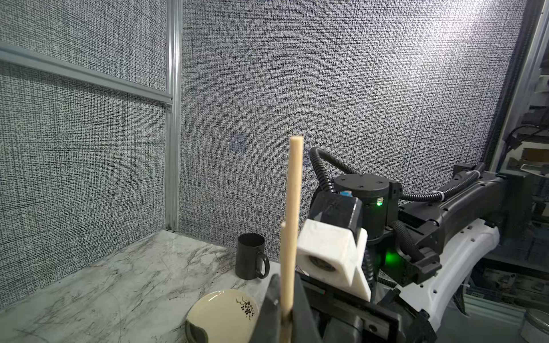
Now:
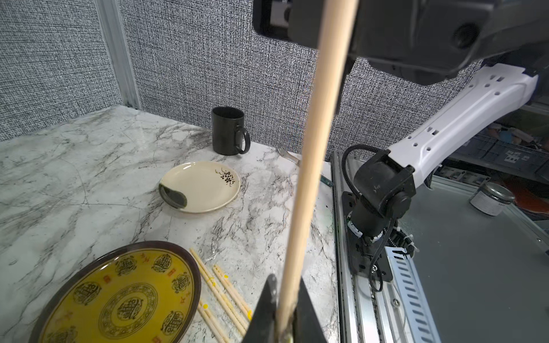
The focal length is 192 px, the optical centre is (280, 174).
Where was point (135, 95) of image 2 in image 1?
[175, 218]
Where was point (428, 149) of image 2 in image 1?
[435, 292]
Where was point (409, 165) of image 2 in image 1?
[423, 310]
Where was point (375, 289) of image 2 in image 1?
out of view
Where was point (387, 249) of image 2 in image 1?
out of view
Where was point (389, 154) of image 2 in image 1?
[399, 293]
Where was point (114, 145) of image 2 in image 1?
[152, 274]
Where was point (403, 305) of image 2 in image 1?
out of view
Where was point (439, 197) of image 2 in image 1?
[480, 327]
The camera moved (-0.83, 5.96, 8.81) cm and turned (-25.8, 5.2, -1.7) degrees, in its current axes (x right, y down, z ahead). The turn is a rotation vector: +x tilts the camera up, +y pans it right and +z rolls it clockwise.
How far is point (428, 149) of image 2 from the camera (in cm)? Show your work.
Match in image 1: (435, 292)
Lens distortion: small, but non-square pixels can throw off triangulation
Depth by eye ≈ 28.8 cm
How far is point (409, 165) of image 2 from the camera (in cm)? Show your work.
Match in image 1: (423, 310)
Lens distortion: small, but non-square pixels can throw off triangulation
Depth by eye ≈ 28.3 cm
